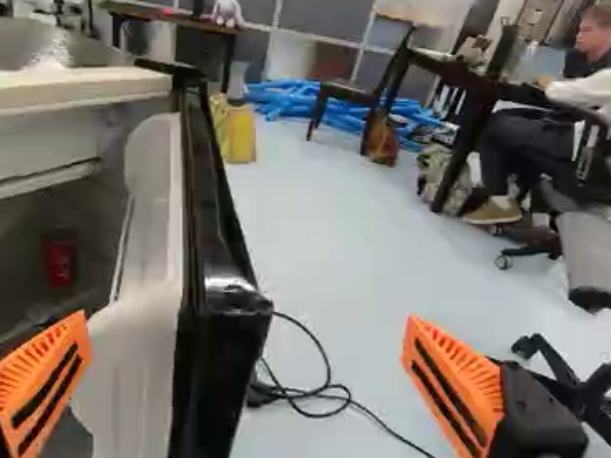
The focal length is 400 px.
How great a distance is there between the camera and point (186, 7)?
3182mm

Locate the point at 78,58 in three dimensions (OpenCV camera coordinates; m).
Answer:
(-0.302, -0.228, 0.493)

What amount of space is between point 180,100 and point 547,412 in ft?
1.62

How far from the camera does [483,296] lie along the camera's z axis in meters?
1.85

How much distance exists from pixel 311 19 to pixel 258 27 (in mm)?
487

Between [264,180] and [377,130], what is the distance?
114.8 cm

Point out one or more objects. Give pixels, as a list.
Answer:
- fridge door [145, 336]

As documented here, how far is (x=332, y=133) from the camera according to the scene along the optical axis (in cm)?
358.9

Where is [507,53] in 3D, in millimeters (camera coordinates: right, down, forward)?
(1007, -888, 2196)

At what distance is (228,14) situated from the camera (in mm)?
2937

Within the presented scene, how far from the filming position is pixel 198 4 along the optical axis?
3.12m

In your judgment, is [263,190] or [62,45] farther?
[263,190]

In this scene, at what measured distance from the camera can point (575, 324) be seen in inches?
72.31

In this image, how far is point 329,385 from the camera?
3.862 feet

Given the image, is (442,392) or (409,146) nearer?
(442,392)

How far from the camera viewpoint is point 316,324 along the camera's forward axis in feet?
4.58

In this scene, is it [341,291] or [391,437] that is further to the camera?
[341,291]

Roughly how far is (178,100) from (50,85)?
0.16 m
